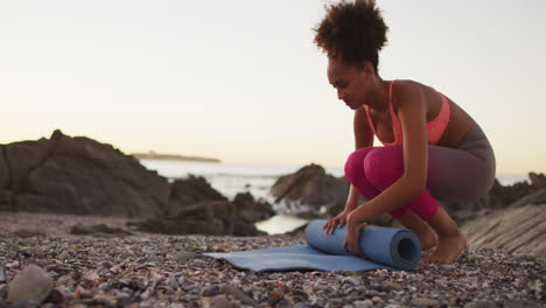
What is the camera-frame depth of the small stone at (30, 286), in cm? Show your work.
Opposite edges: (8, 284), (53, 283)
Physical size parallel to the image plane: about 23.0 cm
Size in the image = sqrt((53 - 8)^2 + (284 - 283)^2) = 45 px
Focal length: about 430 px
Depth = focal length * physical size / size in the image = 430 * 23.0 / 45 = 219.8 cm
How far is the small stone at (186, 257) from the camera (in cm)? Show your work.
Opposite edges: (172, 258), (198, 254)
Physical size parallel to the image plane: about 22.0 cm
Size in the image = sqrt((198 - 172)^2 + (258 - 254)^2) = 26 px
Depth = focal length * physical size / size in the image = 430 * 22.0 / 26 = 363.8 cm
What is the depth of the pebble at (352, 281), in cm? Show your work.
Opposite edges: (343, 278), (360, 283)
Physical size parallel to the image plane: about 11.1 cm
Size in the image = sqrt((360 - 343)^2 + (283 - 278)^2) = 18 px
Depth = focal length * physical size / size in the image = 430 * 11.1 / 18 = 265.2 cm
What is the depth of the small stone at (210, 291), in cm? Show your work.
Opposite edges: (201, 292), (219, 291)
Physical size parallel to the image plane: about 10.3 cm
Size in the image = sqrt((219 - 201)^2 + (292 - 291)^2) = 18 px
Depth = focal length * physical size / size in the image = 430 * 10.3 / 18 = 246.1 cm
